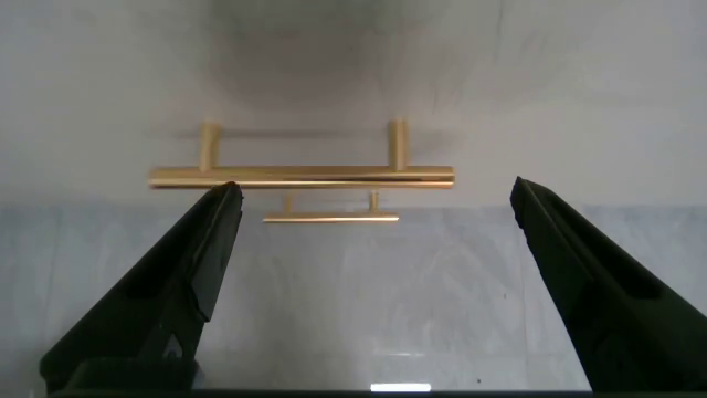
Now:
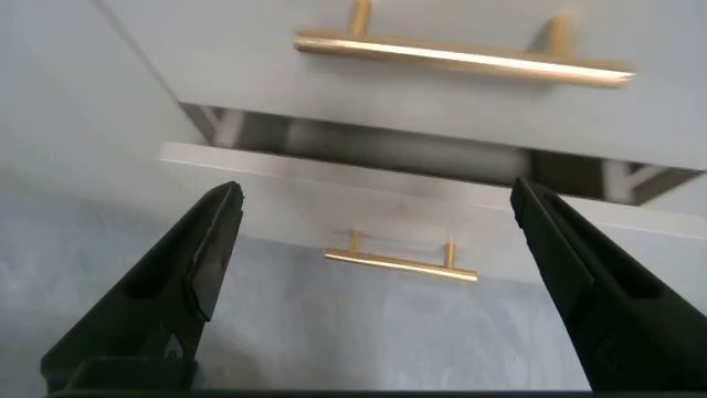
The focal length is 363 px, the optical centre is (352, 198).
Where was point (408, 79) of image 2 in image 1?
out of view
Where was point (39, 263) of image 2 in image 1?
out of view
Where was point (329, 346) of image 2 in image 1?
[280, 317]
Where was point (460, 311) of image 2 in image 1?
[435, 249]
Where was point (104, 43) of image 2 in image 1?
out of view
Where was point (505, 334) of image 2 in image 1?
[492, 268]
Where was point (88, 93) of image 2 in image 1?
out of view
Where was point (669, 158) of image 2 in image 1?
out of view
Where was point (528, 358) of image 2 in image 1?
[522, 293]
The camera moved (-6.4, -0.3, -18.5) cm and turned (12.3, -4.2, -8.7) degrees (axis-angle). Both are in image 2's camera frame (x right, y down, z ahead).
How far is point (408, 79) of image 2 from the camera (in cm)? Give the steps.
Match in image 1: out of view, so can't triangulate
Depth ≈ 22.1 cm
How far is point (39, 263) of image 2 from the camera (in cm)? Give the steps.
Match in image 1: out of view, so can't triangulate
Depth ≈ 81.3 cm
